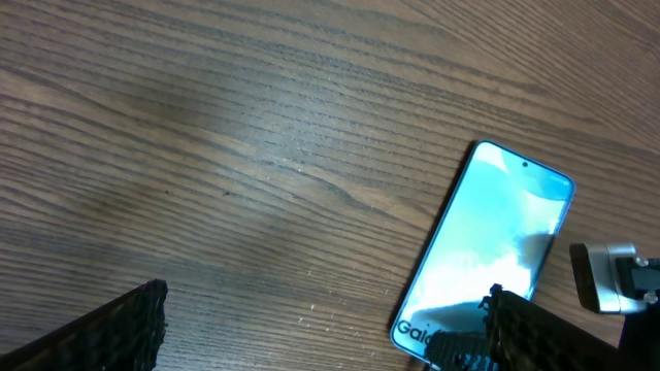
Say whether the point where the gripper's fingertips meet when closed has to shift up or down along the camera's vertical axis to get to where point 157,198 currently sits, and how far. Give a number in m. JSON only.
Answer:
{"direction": "up", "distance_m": 0.027}

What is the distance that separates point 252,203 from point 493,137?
0.184 metres

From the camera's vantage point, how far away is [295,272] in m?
0.208

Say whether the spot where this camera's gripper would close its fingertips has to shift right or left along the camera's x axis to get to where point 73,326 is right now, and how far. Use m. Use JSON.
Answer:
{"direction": "left", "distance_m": 0.052}

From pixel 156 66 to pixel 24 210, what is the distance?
9.4cm

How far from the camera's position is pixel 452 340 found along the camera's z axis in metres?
0.230

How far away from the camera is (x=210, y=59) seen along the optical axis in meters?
0.182

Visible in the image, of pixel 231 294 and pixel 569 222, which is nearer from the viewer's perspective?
pixel 231 294

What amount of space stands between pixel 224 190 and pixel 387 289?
12.7 centimetres

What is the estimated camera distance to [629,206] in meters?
0.315

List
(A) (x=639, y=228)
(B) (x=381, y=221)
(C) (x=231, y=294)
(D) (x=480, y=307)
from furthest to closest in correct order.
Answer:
(A) (x=639, y=228)
(D) (x=480, y=307)
(B) (x=381, y=221)
(C) (x=231, y=294)

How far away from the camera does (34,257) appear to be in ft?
0.532

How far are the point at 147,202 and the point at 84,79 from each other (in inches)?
2.64

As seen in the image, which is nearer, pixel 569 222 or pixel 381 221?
pixel 381 221

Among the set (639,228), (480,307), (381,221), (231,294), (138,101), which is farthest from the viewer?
(639,228)

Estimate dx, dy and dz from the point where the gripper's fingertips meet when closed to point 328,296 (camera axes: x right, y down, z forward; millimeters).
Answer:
(-1, 37, 121)

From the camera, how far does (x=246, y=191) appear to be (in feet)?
0.635

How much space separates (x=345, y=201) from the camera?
215 mm

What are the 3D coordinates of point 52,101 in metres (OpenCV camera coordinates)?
(-0.134, -0.041, 0.159)

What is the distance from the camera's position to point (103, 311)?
0.074 meters

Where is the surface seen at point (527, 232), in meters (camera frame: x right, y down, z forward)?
(0.152, 0.036, 0.257)

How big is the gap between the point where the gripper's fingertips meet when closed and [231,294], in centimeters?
11.9

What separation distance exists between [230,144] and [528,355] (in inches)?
6.44

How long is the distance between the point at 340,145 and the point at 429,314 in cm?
13.5

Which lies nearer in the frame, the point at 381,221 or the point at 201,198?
the point at 201,198

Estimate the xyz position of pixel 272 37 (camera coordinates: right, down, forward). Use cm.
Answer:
(-3.3, -8.5, 19.2)

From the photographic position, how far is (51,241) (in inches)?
6.45
